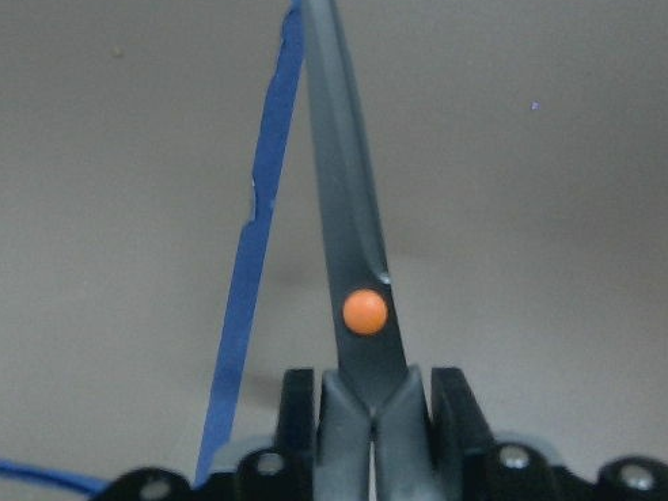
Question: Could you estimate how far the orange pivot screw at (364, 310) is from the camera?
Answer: 14.6 centimetres, roughly.

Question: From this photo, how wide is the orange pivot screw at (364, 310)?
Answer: Around 1.0 centimetres across.

